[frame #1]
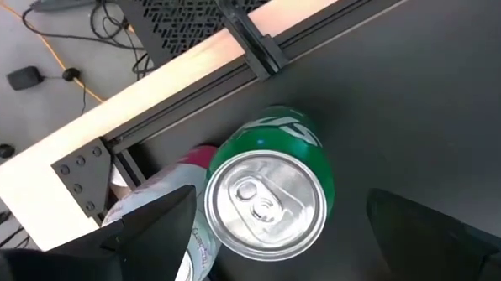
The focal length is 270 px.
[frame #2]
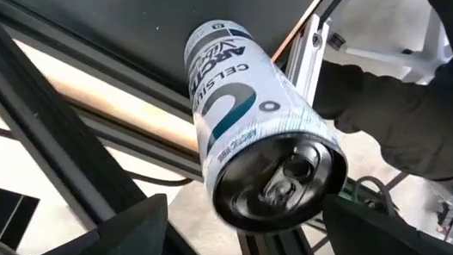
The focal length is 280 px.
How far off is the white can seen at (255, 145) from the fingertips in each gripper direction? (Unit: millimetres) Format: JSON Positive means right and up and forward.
{"right_mm": 2, "up_mm": 26, "forward_mm": -5}
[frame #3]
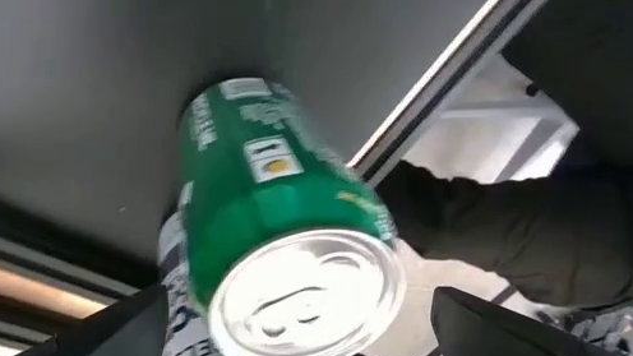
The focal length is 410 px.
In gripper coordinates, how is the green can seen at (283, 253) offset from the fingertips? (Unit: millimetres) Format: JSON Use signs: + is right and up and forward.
{"right_mm": -5, "up_mm": 14, "forward_mm": 0}
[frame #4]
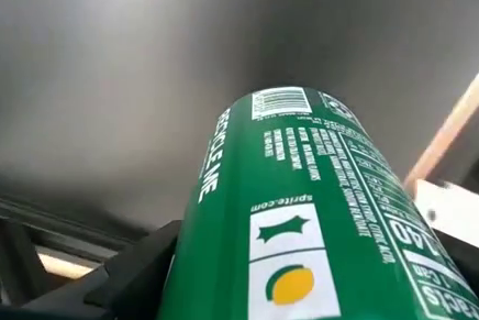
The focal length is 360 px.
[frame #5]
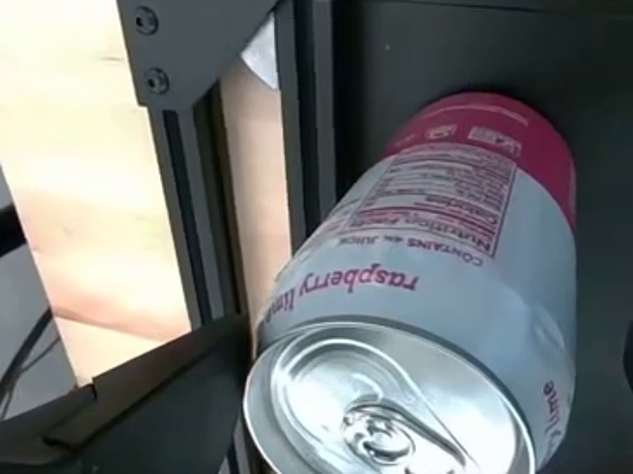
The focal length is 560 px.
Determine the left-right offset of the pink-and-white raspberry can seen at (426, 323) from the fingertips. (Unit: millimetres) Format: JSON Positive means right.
{"right_mm": -4}
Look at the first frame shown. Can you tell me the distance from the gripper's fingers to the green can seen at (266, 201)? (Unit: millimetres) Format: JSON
{"result_mm": 12}
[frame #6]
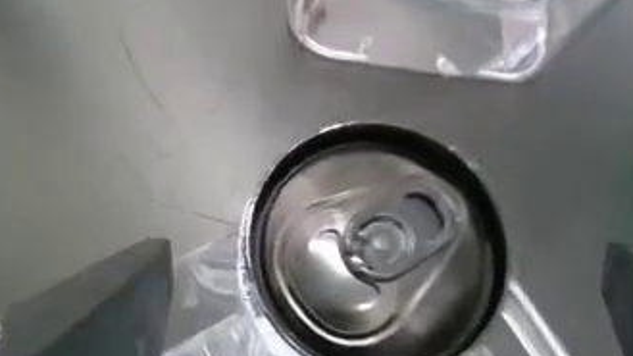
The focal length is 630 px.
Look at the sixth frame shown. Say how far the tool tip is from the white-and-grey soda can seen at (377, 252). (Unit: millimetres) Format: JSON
{"result_mm": 18}
